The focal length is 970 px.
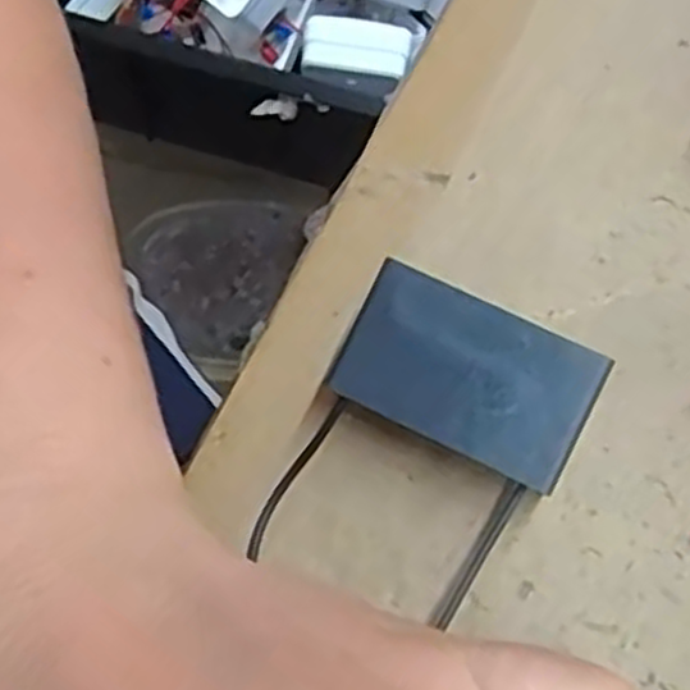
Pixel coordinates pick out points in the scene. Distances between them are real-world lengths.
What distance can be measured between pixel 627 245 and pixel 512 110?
0.045 m

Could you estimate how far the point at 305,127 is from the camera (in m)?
0.472

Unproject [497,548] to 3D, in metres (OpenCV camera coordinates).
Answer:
(0.030, 0.040, 0.193)

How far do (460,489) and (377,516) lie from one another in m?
0.018

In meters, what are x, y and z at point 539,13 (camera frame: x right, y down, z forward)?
(0.050, -0.086, 0.248)

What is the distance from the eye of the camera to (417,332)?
7.40 inches

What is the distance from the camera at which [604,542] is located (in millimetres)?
192

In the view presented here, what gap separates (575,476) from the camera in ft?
0.649

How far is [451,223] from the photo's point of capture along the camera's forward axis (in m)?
0.221

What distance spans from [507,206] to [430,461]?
0.064m

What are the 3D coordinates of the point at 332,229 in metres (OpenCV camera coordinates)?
(-0.003, -0.027, 0.222)

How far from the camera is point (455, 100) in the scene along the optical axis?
0.234m

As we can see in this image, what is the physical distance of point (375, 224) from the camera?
0.221 m

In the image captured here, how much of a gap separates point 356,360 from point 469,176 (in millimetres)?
62

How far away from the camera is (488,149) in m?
0.227

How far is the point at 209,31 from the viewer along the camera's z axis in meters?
0.515

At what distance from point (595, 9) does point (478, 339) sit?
11.3 cm
